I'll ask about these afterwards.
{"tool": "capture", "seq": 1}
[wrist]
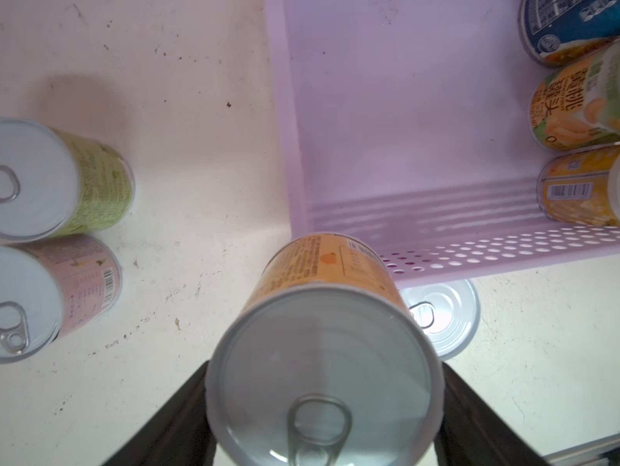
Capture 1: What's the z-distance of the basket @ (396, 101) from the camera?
approx. 9.4 inches
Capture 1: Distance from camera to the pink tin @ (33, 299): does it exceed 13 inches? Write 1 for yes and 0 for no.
0
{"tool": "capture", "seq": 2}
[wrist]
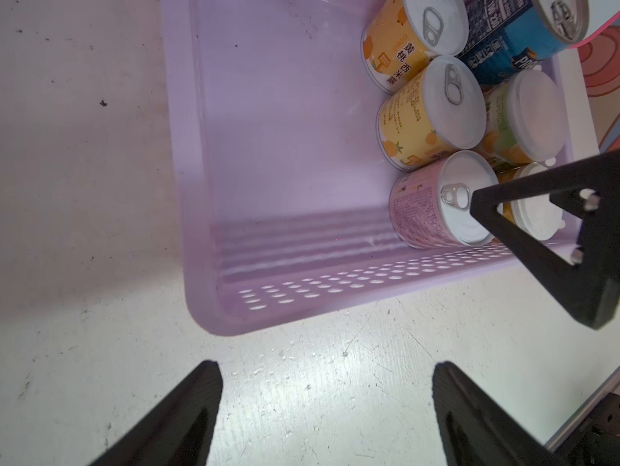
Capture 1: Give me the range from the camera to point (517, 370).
approx. 10.8 inches
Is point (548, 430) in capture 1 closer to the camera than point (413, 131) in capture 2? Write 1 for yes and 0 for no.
0
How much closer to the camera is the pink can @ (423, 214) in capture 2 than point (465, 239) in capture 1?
1.7 inches
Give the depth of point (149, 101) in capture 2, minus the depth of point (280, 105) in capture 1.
1.0 inches
